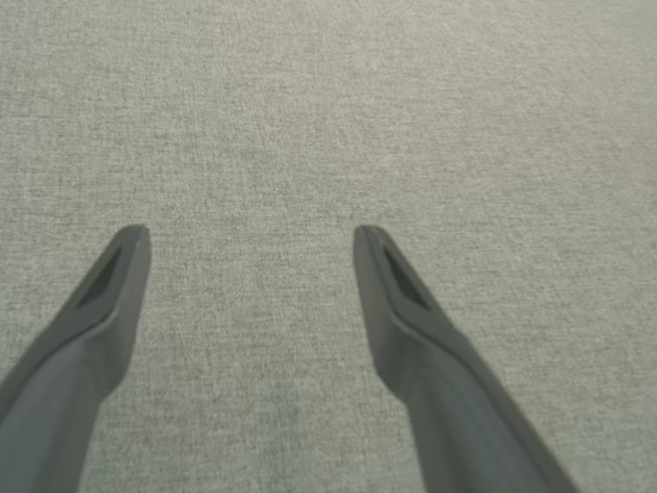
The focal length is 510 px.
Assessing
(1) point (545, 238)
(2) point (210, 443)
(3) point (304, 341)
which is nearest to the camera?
(2) point (210, 443)

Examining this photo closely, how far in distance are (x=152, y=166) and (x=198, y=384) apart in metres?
0.08

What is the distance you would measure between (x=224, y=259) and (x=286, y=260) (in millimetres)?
20

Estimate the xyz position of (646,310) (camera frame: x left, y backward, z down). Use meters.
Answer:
(-0.113, -0.204, 0.023)

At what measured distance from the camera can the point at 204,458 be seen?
0.425 feet

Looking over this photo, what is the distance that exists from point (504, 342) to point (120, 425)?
12.1 centimetres

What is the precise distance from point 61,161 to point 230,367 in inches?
3.48

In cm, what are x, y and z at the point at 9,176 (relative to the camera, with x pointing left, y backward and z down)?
(10.2, -14.7, -2.2)

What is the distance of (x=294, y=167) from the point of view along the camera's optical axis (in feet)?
0.61

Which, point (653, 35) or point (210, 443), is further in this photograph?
point (653, 35)

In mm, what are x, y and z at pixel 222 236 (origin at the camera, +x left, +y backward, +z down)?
(34, -161, -3)

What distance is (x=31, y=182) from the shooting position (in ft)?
0.49

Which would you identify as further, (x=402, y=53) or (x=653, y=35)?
(x=653, y=35)

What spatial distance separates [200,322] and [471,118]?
15.5 cm

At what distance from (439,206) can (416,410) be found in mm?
128

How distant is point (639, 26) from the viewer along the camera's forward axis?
0.36m

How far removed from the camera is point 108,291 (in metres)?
0.08

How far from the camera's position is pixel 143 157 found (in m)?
0.17

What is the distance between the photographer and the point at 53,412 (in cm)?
6.4

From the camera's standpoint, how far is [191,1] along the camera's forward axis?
23.0 cm

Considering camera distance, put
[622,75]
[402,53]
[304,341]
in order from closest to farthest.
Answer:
[304,341] < [402,53] < [622,75]

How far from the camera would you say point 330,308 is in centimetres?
16.1

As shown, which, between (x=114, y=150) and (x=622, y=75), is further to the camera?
(x=622, y=75)
